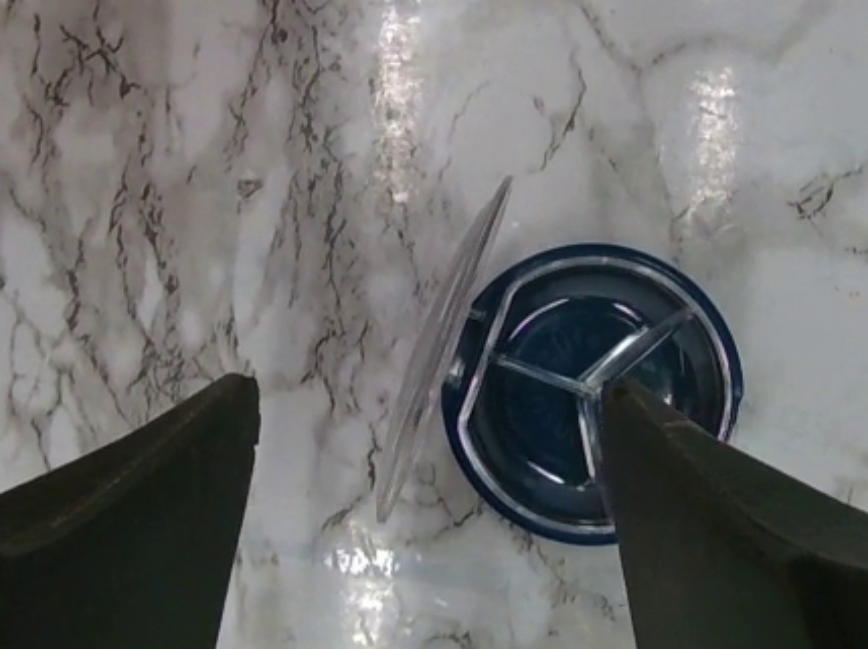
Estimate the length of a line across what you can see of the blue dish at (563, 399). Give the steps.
Physical size ~ 7.5 cm
Edge pixels: (472, 484), (693, 283)
Apparent size = sqrt((693 - 472)**2 + (484 - 283)**2) = 299 px
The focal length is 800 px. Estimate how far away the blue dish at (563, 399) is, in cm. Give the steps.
Distance = focal length * physical size / apparent size = 800 * 7.5 / 299 = 20.1 cm
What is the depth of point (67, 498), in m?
0.090
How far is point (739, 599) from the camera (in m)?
0.077
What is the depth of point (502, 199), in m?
0.212
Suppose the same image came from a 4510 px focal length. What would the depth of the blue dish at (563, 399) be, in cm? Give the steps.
Distance = focal length * physical size / apparent size = 4510 * 7.5 / 299 = 113.1 cm
